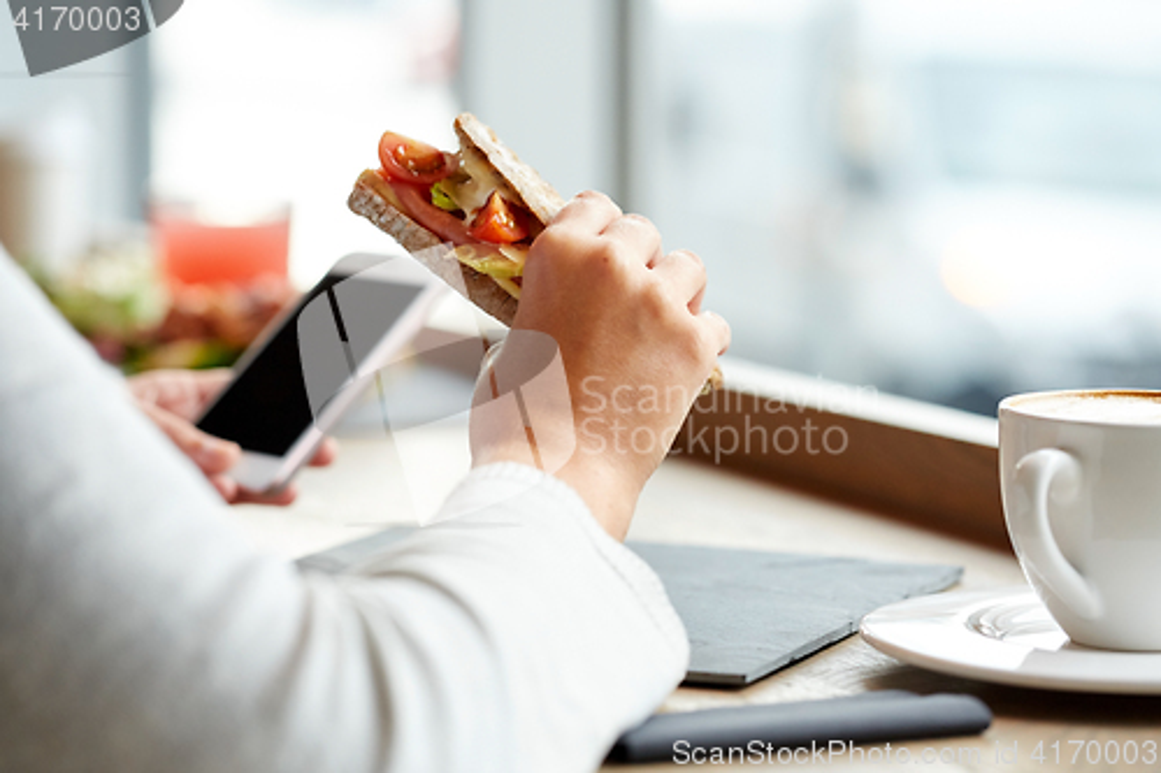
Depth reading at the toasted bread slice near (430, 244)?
0.641 m
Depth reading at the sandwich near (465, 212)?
0.636 m
